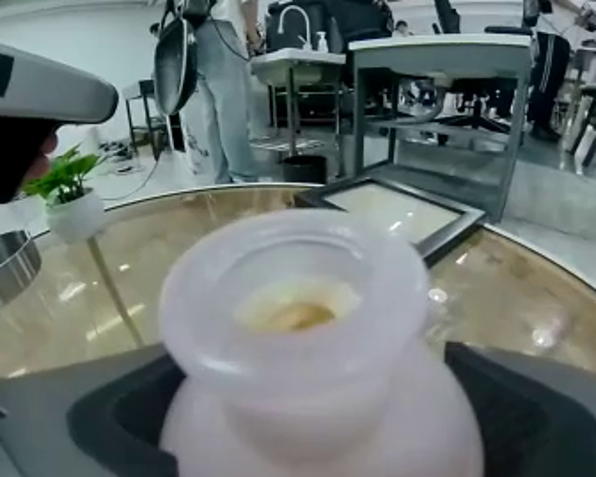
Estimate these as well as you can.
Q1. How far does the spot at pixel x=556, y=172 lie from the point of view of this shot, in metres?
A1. 0.88

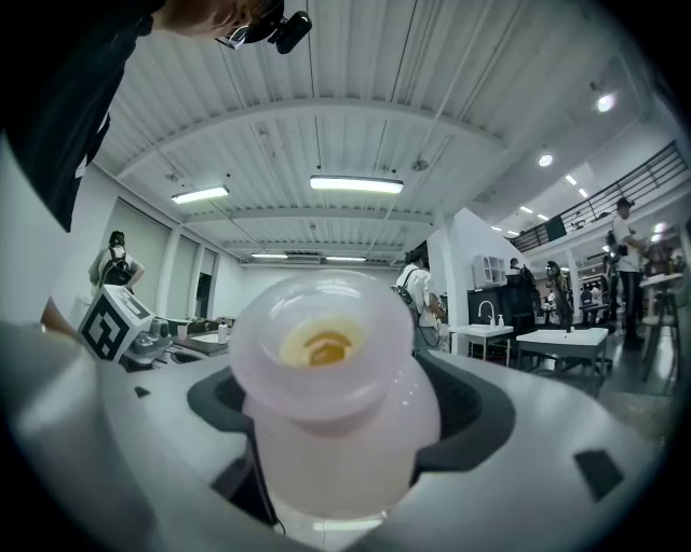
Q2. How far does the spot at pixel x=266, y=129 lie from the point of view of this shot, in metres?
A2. 1.34

